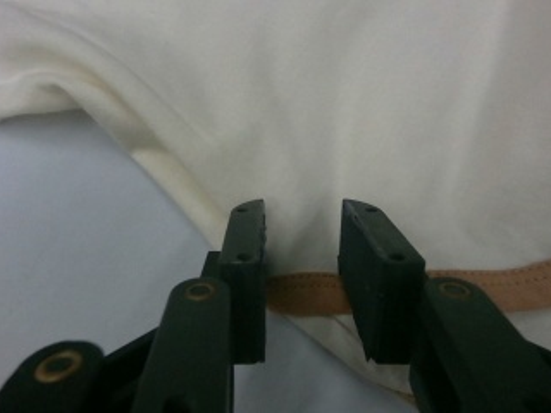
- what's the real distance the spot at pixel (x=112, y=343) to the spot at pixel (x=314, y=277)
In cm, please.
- about 6cm
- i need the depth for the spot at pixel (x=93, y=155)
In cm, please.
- about 11cm
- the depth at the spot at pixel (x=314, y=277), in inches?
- about 4in
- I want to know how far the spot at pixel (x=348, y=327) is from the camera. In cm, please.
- about 10cm
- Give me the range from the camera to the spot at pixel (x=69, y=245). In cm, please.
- about 12cm
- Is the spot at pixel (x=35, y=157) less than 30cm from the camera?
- yes
